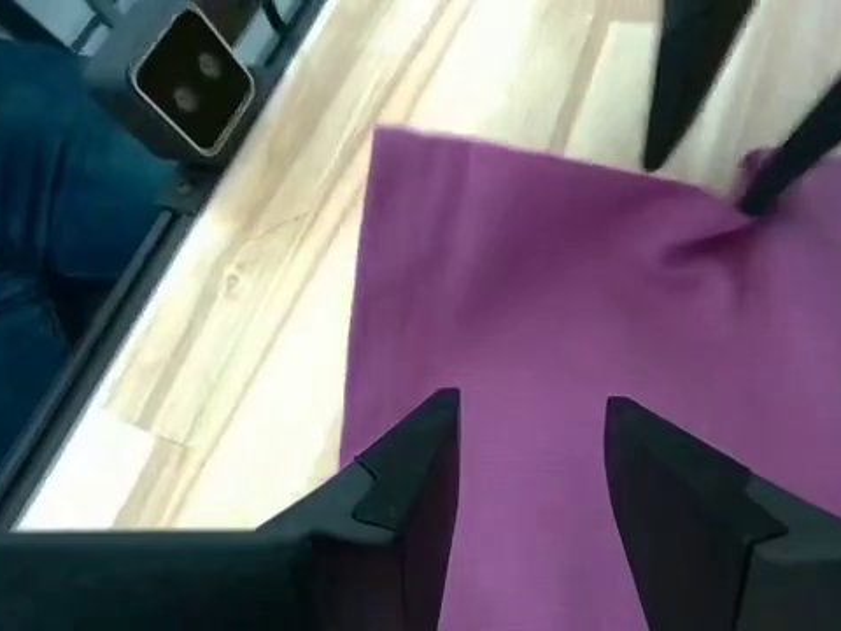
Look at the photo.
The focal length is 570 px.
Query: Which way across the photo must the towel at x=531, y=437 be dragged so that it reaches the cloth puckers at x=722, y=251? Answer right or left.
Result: Right.
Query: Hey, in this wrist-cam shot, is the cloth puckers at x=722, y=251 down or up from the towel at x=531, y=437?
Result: Up.
